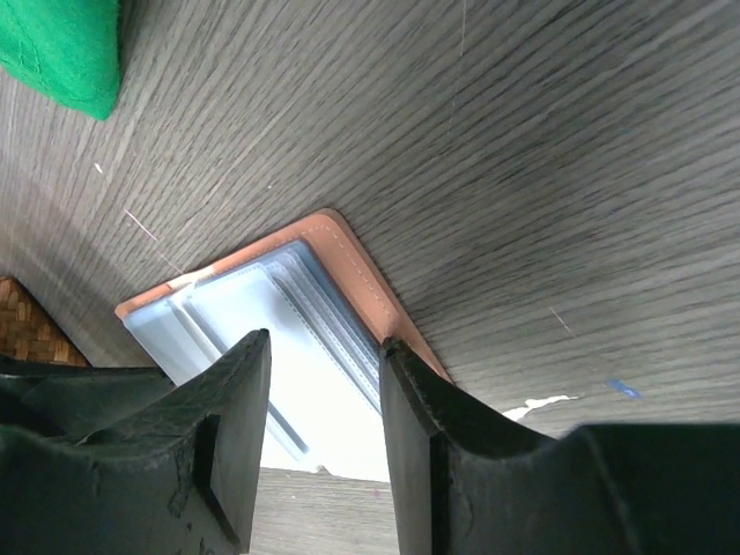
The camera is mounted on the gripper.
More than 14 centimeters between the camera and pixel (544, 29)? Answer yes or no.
no

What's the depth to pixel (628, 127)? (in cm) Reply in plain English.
Somewhere near 8.7 centimeters.

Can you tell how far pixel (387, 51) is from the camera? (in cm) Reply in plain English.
Roughly 9.9 centimeters from the viewpoint.

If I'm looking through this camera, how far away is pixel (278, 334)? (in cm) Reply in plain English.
Pixel (278, 334) sits about 16.7 centimeters away.

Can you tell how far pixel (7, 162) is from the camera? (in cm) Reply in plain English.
Roughly 20.6 centimeters from the viewpoint.

